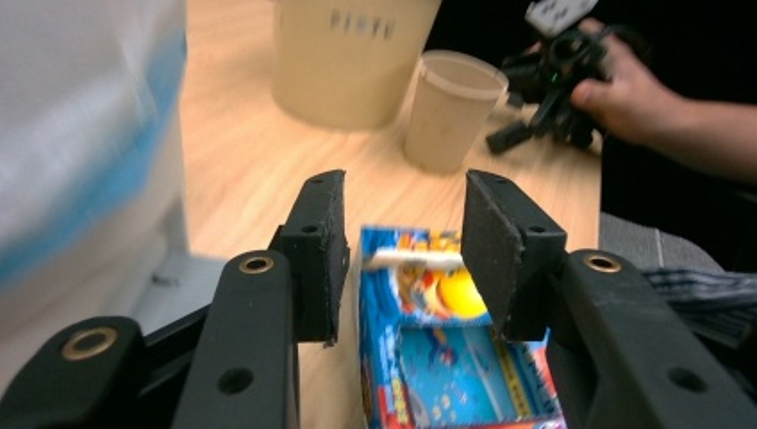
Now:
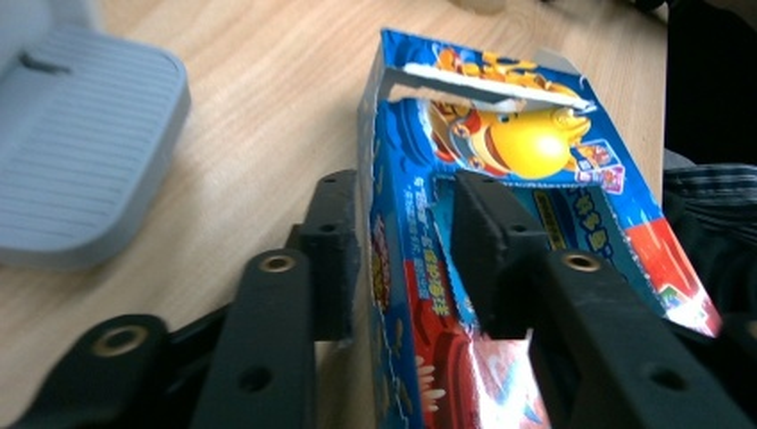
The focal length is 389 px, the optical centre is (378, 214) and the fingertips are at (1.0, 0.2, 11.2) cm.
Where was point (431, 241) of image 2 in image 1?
[397, 372]
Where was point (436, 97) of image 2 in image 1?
[401, 264]
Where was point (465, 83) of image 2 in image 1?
[416, 256]
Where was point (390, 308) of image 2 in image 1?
[371, 421]
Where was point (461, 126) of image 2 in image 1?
[418, 285]
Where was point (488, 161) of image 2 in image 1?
[437, 307]
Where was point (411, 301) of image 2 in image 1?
[383, 416]
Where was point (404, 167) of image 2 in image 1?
[378, 320]
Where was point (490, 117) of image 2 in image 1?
[440, 273]
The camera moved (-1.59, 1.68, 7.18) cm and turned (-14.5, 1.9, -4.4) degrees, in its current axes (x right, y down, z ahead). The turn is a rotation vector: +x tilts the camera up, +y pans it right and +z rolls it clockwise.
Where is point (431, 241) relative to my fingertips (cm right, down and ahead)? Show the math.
Same point in image 1: (397, 372)
Lens distortion: small
With the camera's turn undone = (397, 372) rotated by (14.5, -1.9, 4.4) degrees = (375, 266)
Disparity in x = 375 - 431 = -56 px
Pixels from centre = 375 - 378 = -3 px
Depth = (focal length · move right - pixels from centre · move ahead) / disparity = (389 · (-1.59) - (-3) · 7.18) / (-56) = (-618.51 - (-21.54)) / (-56) = -596.97 / (-56) = 10.7 cm
Right of the camera = (x - centre x) · depth / focal length = (431 - 378) · 10.7 / 389 = 1.5 cm
Down from the camera = (y - centre y) · depth / focal length = (241 - 214) · 10.7 / 389 = 0.7 cm
From the fingertips = (right, down, depth) - fingertips = (1.5, 0.7, 10.7) - (1.0, 0.2, 11.2) = (0.5, 0.5, -0.5) cm
Between the fingers? yes
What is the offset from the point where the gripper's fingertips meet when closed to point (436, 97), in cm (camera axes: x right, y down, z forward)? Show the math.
Same point in image 1: (401, 264)
Lens distortion: small
With the camera's turn undone = (401, 264) rotated by (14.5, -1.9, 4.4) degrees = (388, 166)
Disparity in y = 166 - 97 = 69 px
Pixels from centre = 166 - 214 = -48 px
Depth = (focal length · move down - pixels from centre · move ahead) / disparity = (389 · 1.68 - (-48) · 7.18) / 69 = (653.52 - (-344.64)) / 69 = 998.16 / 69 = 14.5 cm
Right of the camera = (x - centre x) · depth / focal length = (436 - 378) · 14.5 / 389 = 2.2 cm
Down from the camera = (y - centre y) · depth / focal length = (97 - 214) · 14.5 / 389 = -4.4 cm
From the fingertips = (right, down, depth) - fingertips = (2.2, -4.4, 14.5) - (1.0, 0.2, 11.2) = (1.2, -4.6, 3.3) cm
Between the fingers? no
